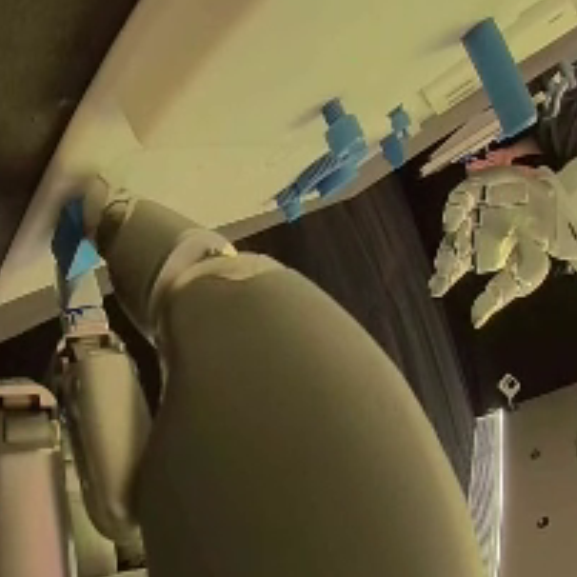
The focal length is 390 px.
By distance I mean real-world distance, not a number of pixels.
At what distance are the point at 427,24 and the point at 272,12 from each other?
0.071 meters

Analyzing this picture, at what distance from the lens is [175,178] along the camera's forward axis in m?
0.155

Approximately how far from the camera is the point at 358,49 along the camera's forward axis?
0.346 ft

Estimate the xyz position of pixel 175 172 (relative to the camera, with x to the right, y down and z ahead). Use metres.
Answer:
(-0.044, -0.038, 0.149)

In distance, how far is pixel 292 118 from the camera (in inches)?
5.01

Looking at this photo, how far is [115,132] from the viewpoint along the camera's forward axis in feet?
0.321

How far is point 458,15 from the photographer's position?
11.9cm

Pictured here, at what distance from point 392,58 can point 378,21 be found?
3.5 centimetres

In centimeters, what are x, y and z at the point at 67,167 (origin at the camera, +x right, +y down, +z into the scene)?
(-6.1, -3.0, 9.6)

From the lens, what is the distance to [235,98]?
0.297 ft

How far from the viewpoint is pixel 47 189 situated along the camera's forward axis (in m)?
0.100

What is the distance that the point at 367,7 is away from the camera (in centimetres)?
8.5

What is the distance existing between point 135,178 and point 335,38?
81mm

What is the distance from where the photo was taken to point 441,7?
0.347ft

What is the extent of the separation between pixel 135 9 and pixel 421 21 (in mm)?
84

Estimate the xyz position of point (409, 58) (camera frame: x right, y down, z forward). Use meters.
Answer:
(0.048, -0.068, 0.136)
